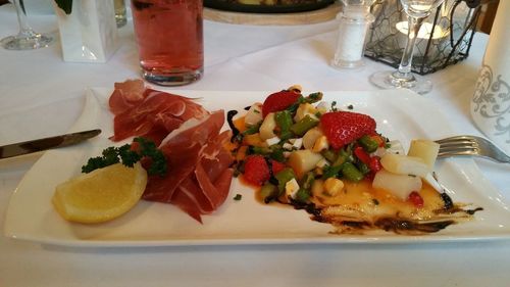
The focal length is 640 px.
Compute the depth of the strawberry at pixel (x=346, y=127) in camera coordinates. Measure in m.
~0.486 metres.
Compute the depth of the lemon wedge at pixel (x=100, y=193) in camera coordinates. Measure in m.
~0.430 metres.
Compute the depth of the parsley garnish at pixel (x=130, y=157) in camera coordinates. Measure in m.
~0.436 metres.
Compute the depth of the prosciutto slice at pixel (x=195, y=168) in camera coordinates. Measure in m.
~0.453 metres.
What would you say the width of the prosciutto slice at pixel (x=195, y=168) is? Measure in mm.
~74 millimetres.
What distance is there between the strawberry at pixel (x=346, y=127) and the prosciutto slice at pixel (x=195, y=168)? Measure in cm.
~12.0 centimetres.
